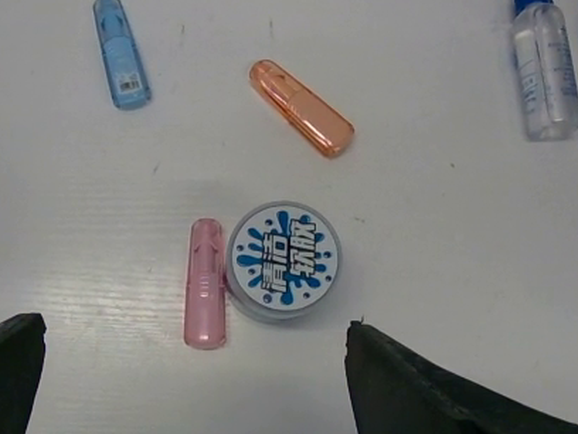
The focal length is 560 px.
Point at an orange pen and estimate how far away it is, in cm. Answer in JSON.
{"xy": [319, 122], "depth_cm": 37.5}
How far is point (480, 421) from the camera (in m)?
0.079
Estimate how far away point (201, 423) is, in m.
0.355
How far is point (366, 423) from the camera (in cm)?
12.7
